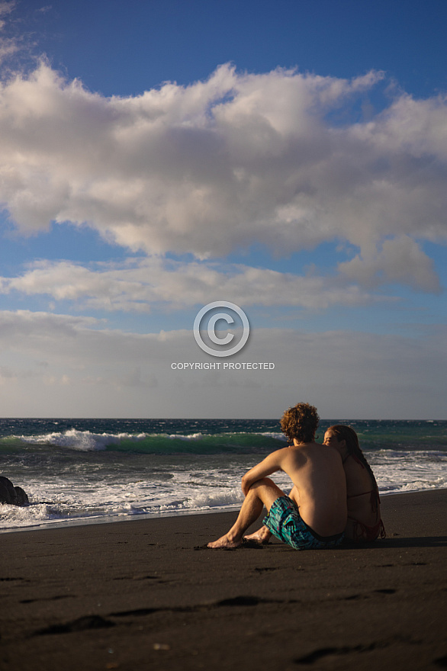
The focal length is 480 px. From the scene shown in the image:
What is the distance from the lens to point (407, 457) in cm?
2202

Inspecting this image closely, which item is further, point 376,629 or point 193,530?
point 193,530

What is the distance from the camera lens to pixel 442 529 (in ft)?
18.4

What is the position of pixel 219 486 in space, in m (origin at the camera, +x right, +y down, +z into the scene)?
(-0.10, 3.55, 11.21)

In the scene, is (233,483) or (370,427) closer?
(233,483)

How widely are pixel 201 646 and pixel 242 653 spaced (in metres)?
0.17

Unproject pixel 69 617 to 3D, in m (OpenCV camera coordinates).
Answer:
(-0.73, 1.34, 2.27)

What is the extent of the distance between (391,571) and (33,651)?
2356 mm

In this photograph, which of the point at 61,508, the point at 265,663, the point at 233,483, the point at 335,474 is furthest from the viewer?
the point at 233,483

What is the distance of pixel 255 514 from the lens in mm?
4207

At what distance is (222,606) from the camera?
2.43 metres

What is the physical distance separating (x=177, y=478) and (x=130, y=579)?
33.2 ft

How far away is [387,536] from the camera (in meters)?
5.09

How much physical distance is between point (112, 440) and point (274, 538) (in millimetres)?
27226

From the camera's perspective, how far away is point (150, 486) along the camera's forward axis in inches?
430

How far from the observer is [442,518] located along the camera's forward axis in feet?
21.5

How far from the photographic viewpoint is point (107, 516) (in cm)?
739

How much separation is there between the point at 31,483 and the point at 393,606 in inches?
441

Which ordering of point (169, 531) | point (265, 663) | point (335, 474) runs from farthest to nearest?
point (169, 531), point (335, 474), point (265, 663)

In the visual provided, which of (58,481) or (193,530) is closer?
(193,530)

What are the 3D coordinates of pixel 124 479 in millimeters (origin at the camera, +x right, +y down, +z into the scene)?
(-2568, 3737, 12430)

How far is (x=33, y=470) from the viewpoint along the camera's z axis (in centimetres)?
1499

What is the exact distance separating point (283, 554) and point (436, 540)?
179 centimetres
